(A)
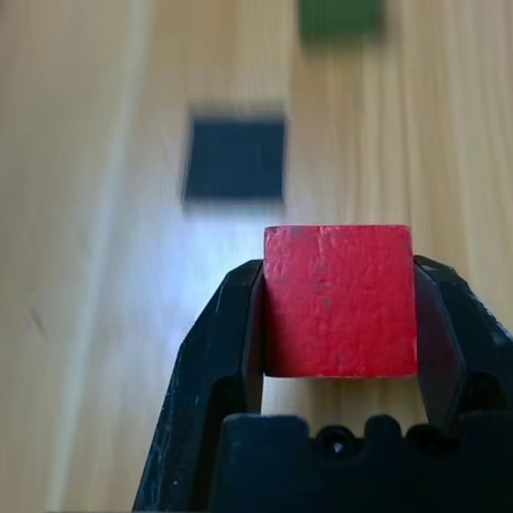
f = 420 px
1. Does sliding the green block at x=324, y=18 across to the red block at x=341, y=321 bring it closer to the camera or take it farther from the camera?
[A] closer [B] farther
[A]
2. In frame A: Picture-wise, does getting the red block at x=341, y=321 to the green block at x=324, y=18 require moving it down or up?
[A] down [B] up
[B]
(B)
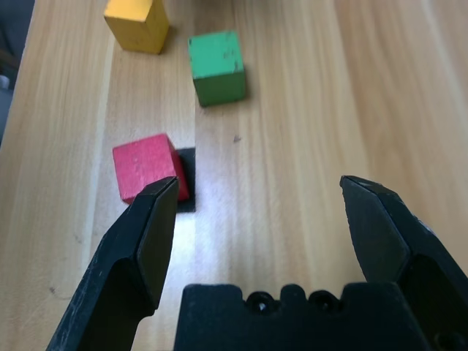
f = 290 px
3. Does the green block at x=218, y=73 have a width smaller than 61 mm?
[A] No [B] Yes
[B]
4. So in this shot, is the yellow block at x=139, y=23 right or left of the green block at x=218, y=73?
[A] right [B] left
[B]
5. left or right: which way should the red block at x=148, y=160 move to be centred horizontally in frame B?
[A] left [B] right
[B]
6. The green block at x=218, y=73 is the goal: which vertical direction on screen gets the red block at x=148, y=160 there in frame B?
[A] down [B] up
[B]
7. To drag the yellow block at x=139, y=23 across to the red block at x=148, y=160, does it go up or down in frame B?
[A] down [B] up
[A]
